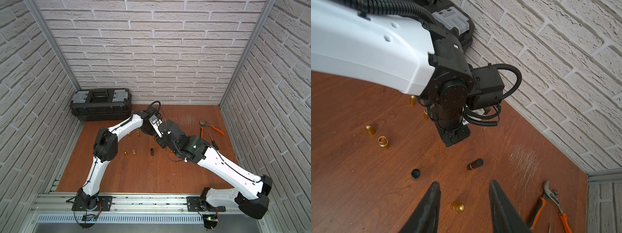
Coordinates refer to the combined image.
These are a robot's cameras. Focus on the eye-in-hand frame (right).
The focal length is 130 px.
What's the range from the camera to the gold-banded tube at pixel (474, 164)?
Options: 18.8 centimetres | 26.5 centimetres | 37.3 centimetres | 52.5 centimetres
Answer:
37.3 centimetres
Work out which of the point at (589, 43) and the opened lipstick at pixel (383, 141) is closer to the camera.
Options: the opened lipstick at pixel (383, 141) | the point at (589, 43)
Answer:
the opened lipstick at pixel (383, 141)
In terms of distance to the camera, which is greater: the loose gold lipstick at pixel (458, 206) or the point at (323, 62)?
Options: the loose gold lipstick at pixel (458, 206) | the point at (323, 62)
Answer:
the loose gold lipstick at pixel (458, 206)
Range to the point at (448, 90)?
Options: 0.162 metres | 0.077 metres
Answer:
0.162 metres
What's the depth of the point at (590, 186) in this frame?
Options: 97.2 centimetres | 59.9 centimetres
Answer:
59.9 centimetres
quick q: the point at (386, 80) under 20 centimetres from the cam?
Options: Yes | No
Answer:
Yes
